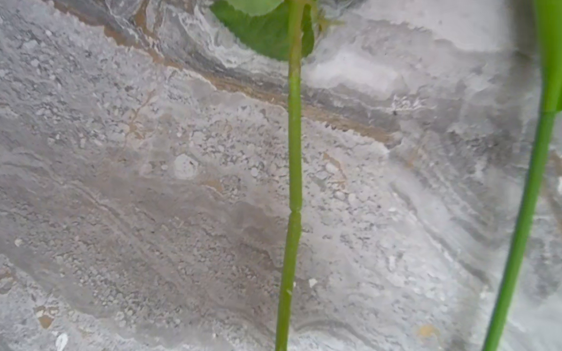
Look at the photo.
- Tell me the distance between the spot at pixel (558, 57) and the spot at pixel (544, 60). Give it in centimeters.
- 0.4 cm
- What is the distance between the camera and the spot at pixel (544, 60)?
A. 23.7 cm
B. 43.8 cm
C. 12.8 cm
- C
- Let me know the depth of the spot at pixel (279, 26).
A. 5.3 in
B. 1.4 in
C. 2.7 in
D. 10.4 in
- A
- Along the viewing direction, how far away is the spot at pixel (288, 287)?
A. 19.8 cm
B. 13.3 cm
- B
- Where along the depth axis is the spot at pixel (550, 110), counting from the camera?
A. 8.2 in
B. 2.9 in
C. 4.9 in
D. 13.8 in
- C
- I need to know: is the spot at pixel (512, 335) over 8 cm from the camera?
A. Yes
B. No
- A
